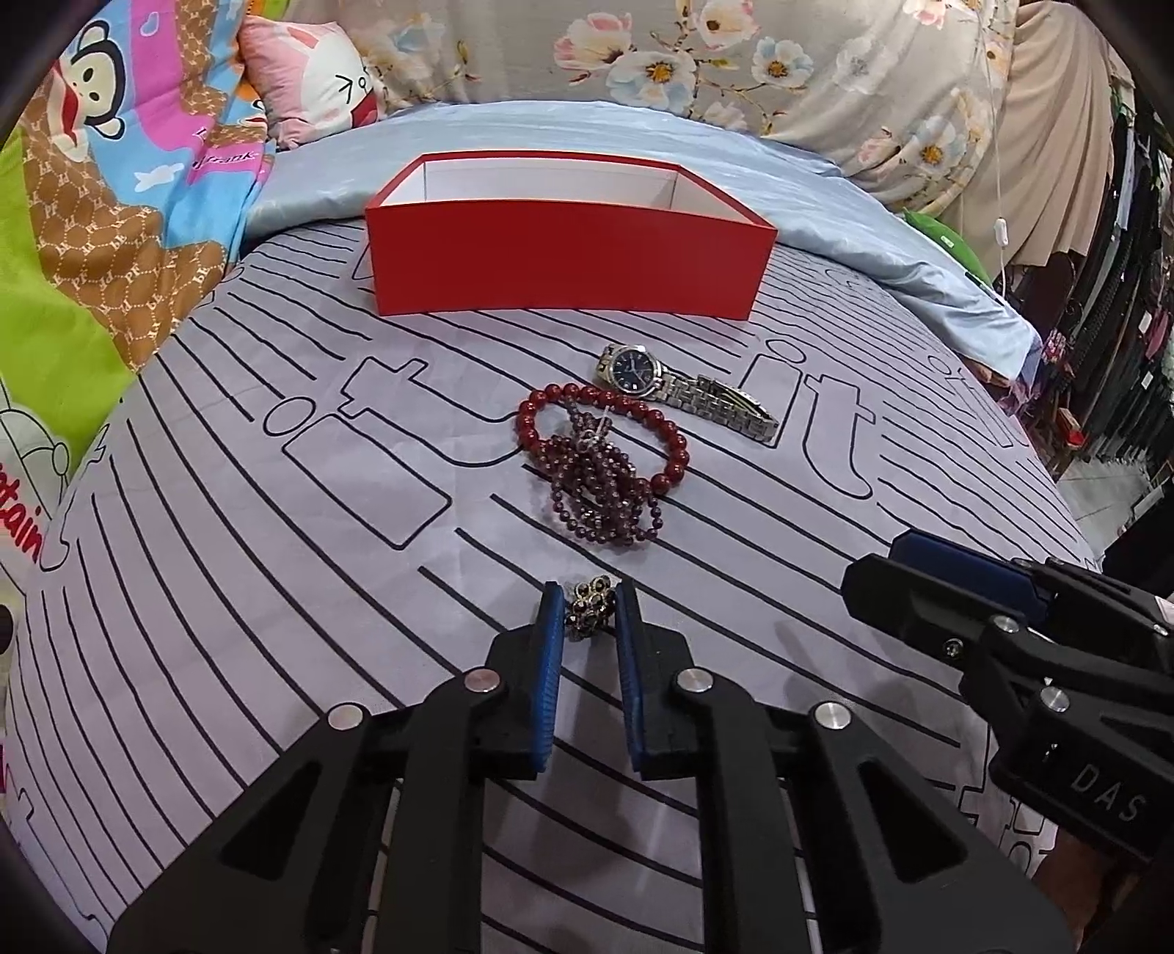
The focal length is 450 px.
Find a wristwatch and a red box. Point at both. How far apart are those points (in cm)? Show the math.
Wristwatch: pixel (625, 369), depth: about 19.8 cm
Red box: pixel (467, 230), depth: about 19.9 cm
Difference in the image plane: about 11.0 cm
Depth difference = 19.9 - 19.8 = 0.1 cm
Straight-line distance = sqrt(difference in the image plane^2 + depth difference^2) = sqrt(11.0^2 + 0.1^2) = 11.0 cm
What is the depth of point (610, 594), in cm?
13.1
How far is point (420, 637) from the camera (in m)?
0.121
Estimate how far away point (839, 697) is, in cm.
12.0
